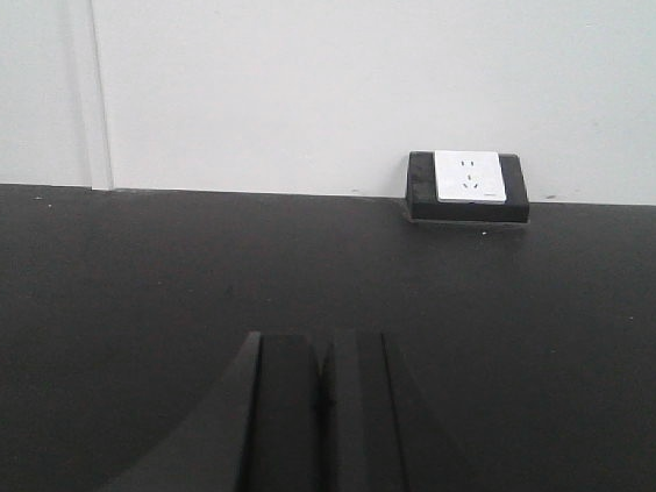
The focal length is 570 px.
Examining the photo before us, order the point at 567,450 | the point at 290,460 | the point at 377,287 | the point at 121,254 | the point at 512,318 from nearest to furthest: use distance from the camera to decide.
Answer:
the point at 290,460
the point at 567,450
the point at 512,318
the point at 377,287
the point at 121,254

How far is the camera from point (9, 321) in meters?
0.484

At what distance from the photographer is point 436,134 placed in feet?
2.552

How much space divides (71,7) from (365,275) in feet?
1.655

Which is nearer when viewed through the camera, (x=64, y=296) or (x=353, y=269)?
(x=64, y=296)

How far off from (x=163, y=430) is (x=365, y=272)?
28.0cm

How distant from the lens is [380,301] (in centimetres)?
53.5

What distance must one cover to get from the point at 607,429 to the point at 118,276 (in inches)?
17.24

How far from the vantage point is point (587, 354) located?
1.534 feet

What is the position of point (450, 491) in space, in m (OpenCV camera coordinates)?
(0.016, 0.031, 0.075)

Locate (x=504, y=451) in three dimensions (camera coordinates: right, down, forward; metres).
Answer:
(0.108, 0.127, 0.363)

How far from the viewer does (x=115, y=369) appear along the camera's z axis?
0.428 m

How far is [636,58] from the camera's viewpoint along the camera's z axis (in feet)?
2.386

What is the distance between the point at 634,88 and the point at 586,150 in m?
0.094

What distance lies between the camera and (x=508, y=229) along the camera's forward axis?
2.351 feet

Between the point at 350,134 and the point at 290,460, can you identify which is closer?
the point at 290,460

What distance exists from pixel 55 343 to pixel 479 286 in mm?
384

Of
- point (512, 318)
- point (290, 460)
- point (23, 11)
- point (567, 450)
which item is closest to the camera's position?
point (290, 460)

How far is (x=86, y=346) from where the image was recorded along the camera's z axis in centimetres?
45.5

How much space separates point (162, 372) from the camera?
42.5 cm

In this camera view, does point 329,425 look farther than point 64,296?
No

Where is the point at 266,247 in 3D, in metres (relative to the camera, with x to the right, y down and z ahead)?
(-0.068, 0.001, 0.644)

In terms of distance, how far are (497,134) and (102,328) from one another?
0.555m
